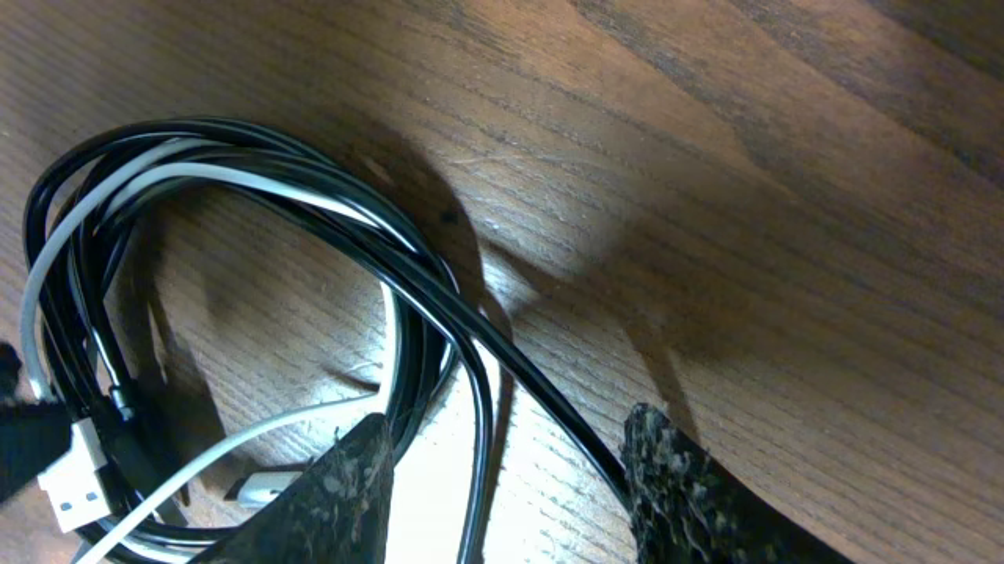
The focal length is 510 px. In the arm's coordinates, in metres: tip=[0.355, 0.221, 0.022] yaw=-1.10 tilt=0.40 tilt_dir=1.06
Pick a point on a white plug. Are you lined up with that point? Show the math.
White plug: at (68, 480)
Where the gripper would land: (526, 409)
Error right in the image: about -0.112 m
Error up in the image: about -0.020 m
Image right, in the arm's axes = (cos(yaw), sin(yaw)) = (cos(-1.10), sin(-1.10)) = (0.454, -0.891)
Image up, in the arm's axes = (-sin(yaw), cos(yaw)) = (0.891, 0.454)
Move = error right * image right + error up * image up = -0.112 * (0.454, -0.891) + (-0.020) * (0.891, 0.454) = (-0.069, 0.091) m
Goal = tip + move = (0.355, 0.221) + (-0.069, 0.091) = (0.286, 0.312) m
Distance to move = sqrt((-0.069)^2 + 0.091^2) = 0.114 m
Lined up (within 0.02 m)? 0.114 >= 0.02, so no
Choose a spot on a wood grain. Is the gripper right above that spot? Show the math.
Wood grain: at (695, 174)
Where the gripper would land: (526, 409)
Error right in the image: about 0.036 m
Error up in the image: about 0.056 m
Image right, in the arm's axes = (cos(yaw), sin(yaw)) = (cos(-1.10), sin(-1.10)) = (0.454, -0.891)
Image up, in the arm's axes = (-sin(yaw), cos(yaw)) = (0.891, 0.454)
Move = error right * image right + error up * image up = 0.036 * (0.454, -0.891) + 0.056 * (0.891, 0.454) = (0.066, -0.007) m
Goal = tip + move = (0.355, 0.221) + (0.066, -0.007) = (0.421, 0.214) m
Distance to move = sqrt(0.066^2 + (-0.007)^2) = 0.066 m
Lined up (within 0.02 m)? 0.066 >= 0.02, so no
